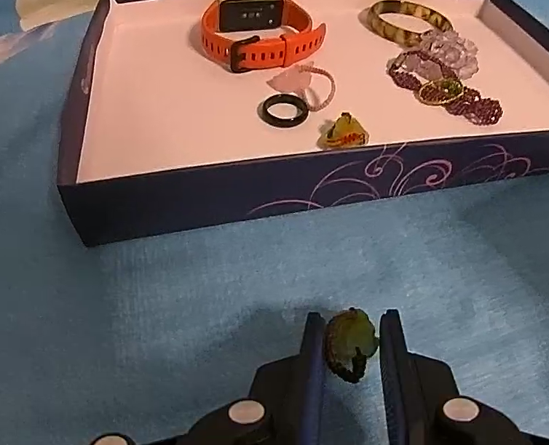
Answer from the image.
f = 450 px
Prompt: Report the depth value at the point at column 47, row 113. Answer in mm. Format: JSON
Response: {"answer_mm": 208}

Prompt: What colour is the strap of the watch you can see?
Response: The watch strap is orange.

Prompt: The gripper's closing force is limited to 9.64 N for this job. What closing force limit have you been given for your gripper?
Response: My gripper's closing force is limited to 9.64 N.

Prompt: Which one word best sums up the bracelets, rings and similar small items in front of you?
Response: Jewellery

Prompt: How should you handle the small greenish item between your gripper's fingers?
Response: Grip it gently and steadily.

